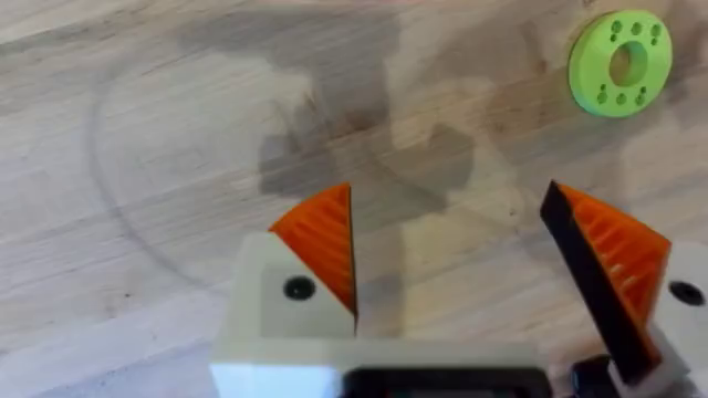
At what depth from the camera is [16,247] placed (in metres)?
0.318

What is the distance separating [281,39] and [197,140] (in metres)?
0.106

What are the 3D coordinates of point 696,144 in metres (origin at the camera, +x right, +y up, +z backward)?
(0.344, 0.059, -0.400)

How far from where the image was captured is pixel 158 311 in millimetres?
346

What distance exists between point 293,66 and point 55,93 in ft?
0.587

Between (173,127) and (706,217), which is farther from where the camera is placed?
(706,217)

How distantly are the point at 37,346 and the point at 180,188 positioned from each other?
0.179 meters

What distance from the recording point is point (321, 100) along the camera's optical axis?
1.106 feet

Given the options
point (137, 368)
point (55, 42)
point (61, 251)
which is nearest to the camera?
point (55, 42)

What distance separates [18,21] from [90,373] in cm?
28.2

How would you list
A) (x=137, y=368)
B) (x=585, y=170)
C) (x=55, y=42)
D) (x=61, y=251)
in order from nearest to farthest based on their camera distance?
(x=55, y=42)
(x=61, y=251)
(x=137, y=368)
(x=585, y=170)

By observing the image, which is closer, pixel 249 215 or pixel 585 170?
pixel 249 215

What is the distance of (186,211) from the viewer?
0.334 m

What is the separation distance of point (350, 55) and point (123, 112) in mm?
185

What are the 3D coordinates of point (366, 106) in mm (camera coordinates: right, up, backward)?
(14, 83, -345)

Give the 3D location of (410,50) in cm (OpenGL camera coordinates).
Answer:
(5.1, 12.9, -34.1)

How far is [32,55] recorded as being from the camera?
0.295 m

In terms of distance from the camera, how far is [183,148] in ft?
1.063

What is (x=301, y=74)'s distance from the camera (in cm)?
33.0

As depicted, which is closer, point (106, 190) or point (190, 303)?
point (106, 190)

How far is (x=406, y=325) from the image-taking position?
0.388 meters

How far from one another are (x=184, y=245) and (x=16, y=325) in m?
0.148

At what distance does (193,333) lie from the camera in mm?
354
